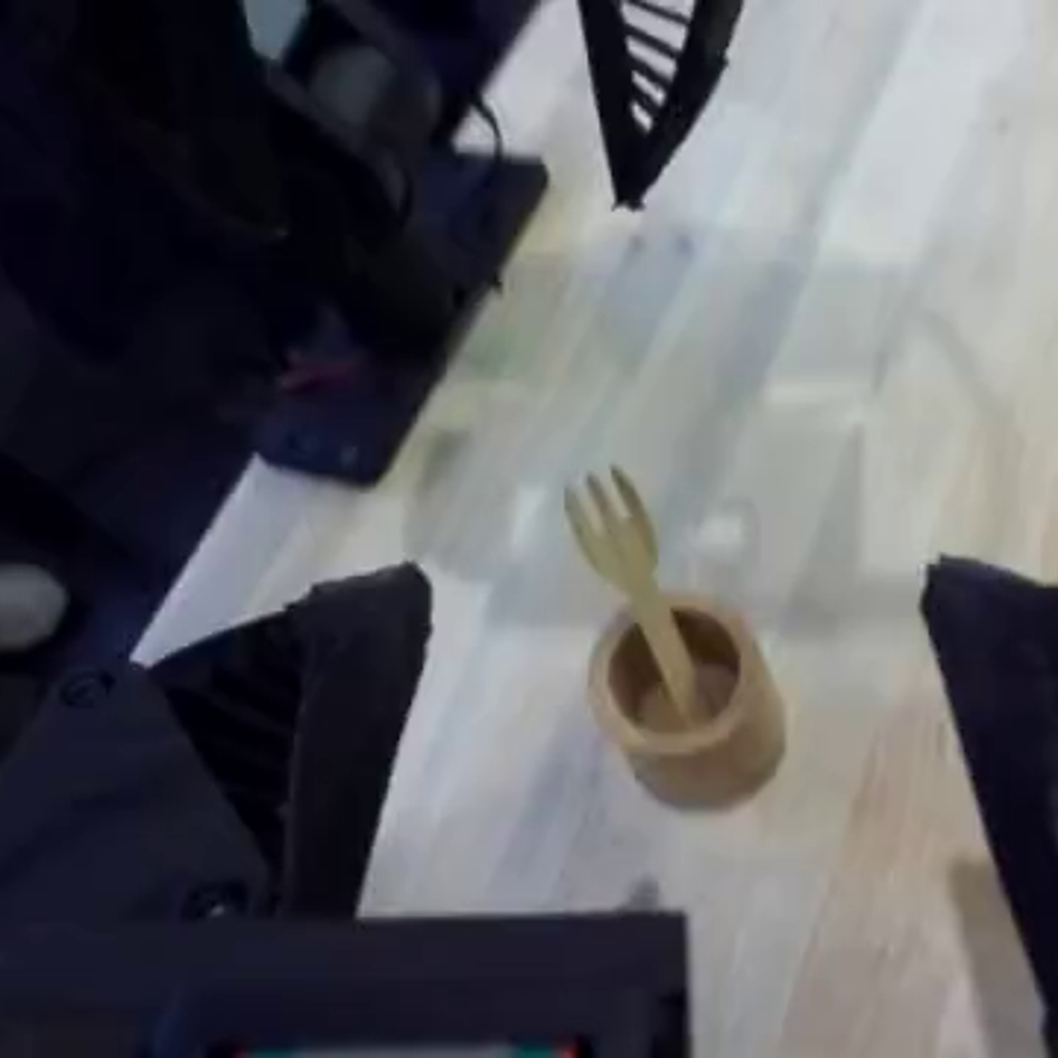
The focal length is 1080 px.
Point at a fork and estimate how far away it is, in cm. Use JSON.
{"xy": [630, 539], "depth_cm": 34.3}
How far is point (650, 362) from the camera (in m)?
0.48
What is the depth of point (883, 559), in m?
0.41
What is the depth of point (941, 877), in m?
0.35
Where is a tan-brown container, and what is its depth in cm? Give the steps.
Position in the image: (700, 765)
Edge pixels: (615, 739), (764, 664)
Size in pixels = sqrt((764 - 615)^2 + (739 - 664)^2) = 167 px
Physical size: about 5.3 cm
Distance = focal length * physical size / size in pixels = 1080 * 5.3 / 167 = 34.3 cm
